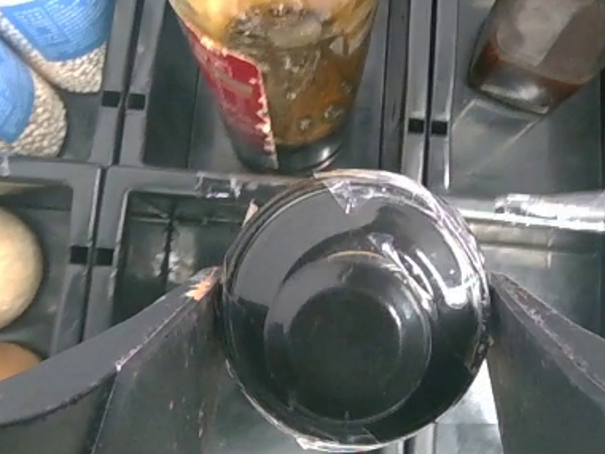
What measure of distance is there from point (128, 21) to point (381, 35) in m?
0.137

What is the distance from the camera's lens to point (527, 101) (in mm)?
318

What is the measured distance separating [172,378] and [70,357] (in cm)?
1.9

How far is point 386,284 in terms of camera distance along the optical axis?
11.7 cm

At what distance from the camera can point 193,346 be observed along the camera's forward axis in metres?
0.122

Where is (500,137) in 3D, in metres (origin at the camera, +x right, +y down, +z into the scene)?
(0.107, -0.048, 0.328)

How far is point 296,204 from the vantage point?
0.427 feet

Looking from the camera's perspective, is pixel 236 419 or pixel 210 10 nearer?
pixel 210 10

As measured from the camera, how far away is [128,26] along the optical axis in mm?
254

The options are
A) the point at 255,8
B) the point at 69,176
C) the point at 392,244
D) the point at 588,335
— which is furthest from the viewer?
the point at 69,176

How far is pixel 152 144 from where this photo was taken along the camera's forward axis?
0.259 m

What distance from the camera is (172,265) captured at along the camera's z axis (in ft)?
1.018

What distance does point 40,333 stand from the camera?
12.28 inches

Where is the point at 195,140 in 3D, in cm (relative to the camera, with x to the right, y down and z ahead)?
(-5.5, -4.4, 32.7)

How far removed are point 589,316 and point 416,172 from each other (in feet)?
0.450

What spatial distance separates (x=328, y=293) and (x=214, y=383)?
0.039 meters

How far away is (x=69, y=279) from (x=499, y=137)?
222mm

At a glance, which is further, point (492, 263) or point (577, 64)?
point (492, 263)

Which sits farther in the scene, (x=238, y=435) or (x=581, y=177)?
(x=581, y=177)

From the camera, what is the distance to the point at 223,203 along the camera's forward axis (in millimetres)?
243

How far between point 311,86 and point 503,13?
4.88 inches

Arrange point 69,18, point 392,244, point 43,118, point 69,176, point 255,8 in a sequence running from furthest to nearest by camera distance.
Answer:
point 43,118, point 69,18, point 69,176, point 255,8, point 392,244

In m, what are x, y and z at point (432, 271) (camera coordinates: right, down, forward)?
(0.026, 0.009, 0.124)
